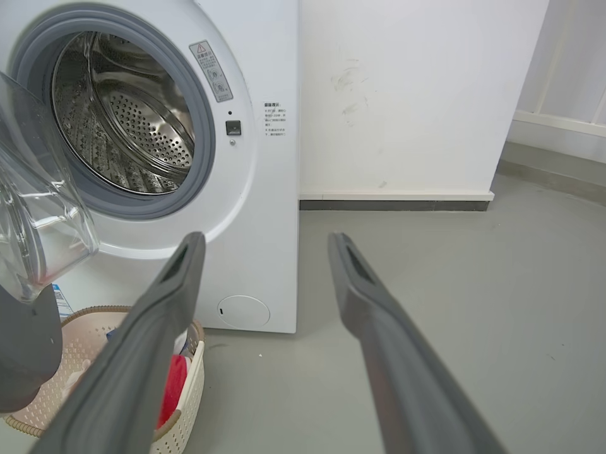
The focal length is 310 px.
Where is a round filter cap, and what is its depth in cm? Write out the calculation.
Location: (243, 311)
Endpoints: (219, 312), (269, 312)
Apparent size = 269 − 219 = 50 px
True size ≈ 11.0 cm
Depth = focal length × true size / apparent size = 310 × 11.0 / 50 = 68.2 cm
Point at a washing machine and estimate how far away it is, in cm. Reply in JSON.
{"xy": [250, 221], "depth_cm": 53.7}
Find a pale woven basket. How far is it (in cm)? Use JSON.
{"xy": [192, 380], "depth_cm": 47.8}
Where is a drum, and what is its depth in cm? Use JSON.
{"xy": [124, 127], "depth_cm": 88.4}
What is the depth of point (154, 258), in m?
0.61
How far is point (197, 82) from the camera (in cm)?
44.4
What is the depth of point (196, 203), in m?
0.55
